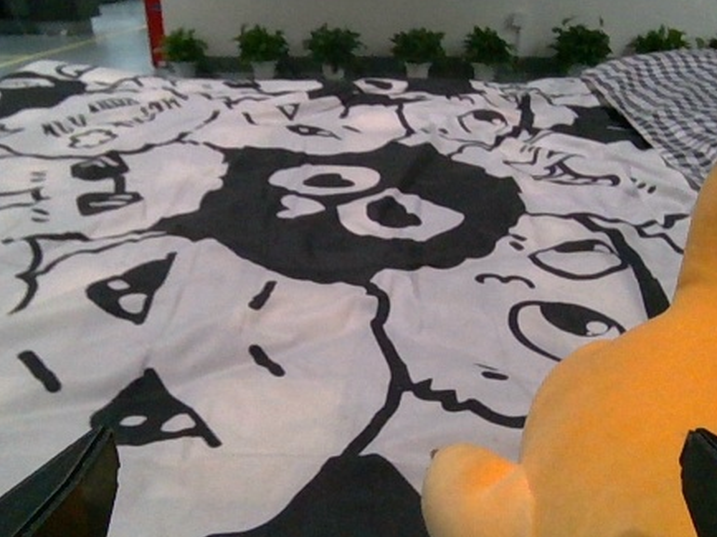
Question: How far does point (66, 93) lie from the point of view of this shot? A rough figure will do. Don't use digits.
Answer: one hundred sixteen centimetres

Question: Does point (180, 400) lie farther from the camera than point (684, 185)?
Answer: no

Question: Is the distance from the camera to point (352, 265) greater than the distance to point (620, 93)?
Answer: no

Question: Judging from the image, how far is point (66, 93) from point (620, 93)? A rough figure will do. Don't use digits.
Answer: ninety-four centimetres

